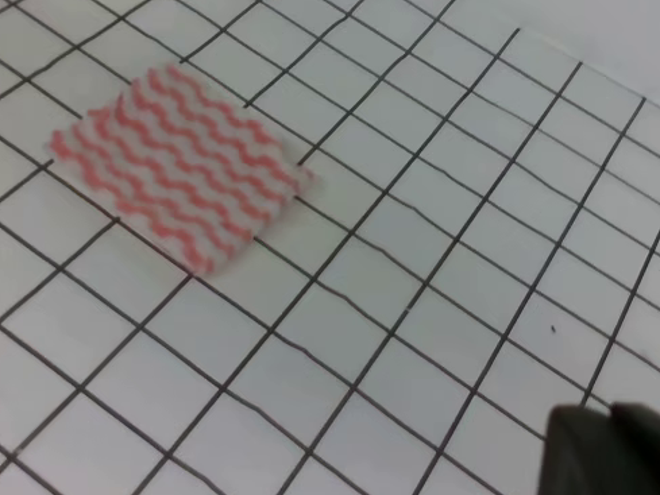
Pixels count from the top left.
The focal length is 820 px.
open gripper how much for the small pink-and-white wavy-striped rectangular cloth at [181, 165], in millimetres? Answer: 106 mm, roughly.
